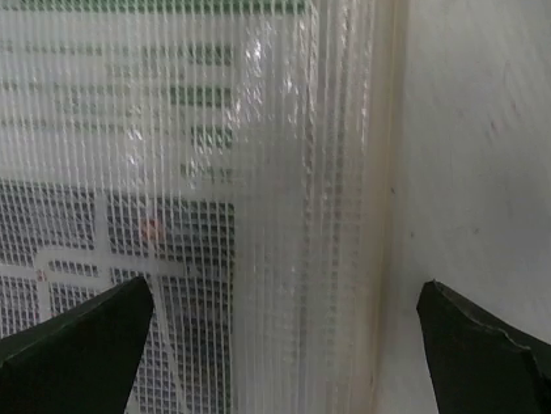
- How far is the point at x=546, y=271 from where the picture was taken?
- 13.4cm
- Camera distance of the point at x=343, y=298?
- 15.0cm
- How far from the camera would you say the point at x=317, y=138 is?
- 14.3cm
